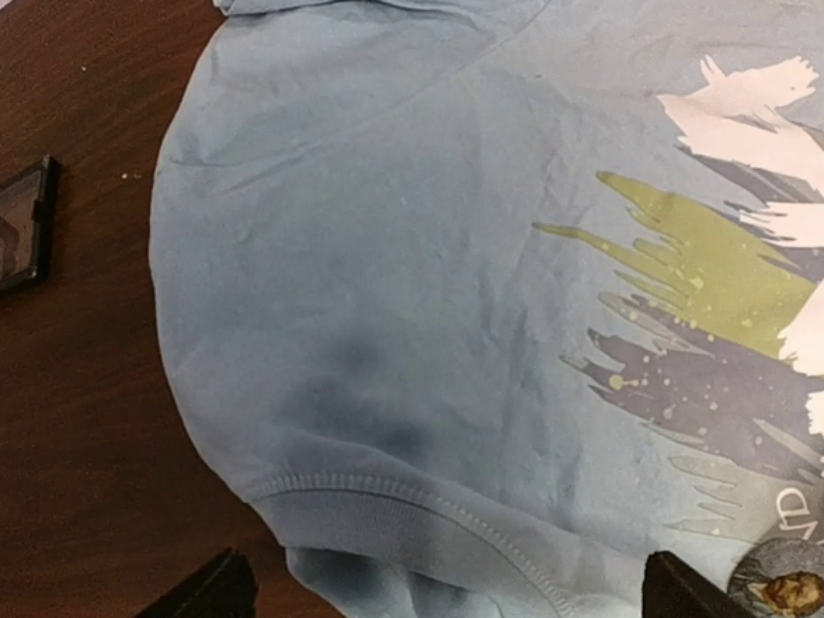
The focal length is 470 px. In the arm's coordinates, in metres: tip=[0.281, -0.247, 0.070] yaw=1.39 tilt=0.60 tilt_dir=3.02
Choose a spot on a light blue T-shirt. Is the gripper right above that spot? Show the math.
Light blue T-shirt: pixel (513, 261)
Going straight down, the gripper lands at: (452, 545)
Error right in the picture ≈ 0.019 m
Error up in the picture ≈ 0.089 m
Picture right, in the arm's axes = (cos(yaw), sin(yaw)) = (cos(1.39), sin(1.39)) = (0.180, 0.984)
Picture up, in the arm's axes = (-sin(yaw), cos(yaw)) = (-0.984, 0.180)
Move = error right × picture right + error up × picture up = 0.019 × (0.180, 0.984) + 0.089 × (-0.984, 0.180) = (-0.084, 0.035) m
Goal = tip + move = (0.281, -0.247) + (-0.084, 0.035) = (0.197, -0.212) m
Length of the move = √((-0.084)² + 0.035²) = 0.091 m
Lined up (within 0.02 m)? 0.091 ≥ 0.02, so no
